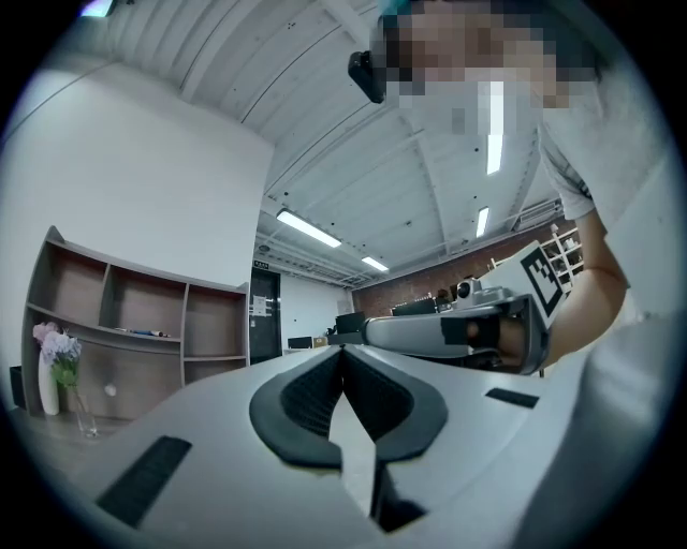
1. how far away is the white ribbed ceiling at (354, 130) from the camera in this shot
140 centimetres.
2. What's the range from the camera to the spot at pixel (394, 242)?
376 centimetres.
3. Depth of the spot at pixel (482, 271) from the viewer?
378 centimetres.
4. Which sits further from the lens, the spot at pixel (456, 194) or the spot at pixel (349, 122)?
The spot at pixel (456, 194).
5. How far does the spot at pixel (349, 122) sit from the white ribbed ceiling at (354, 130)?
11 centimetres.
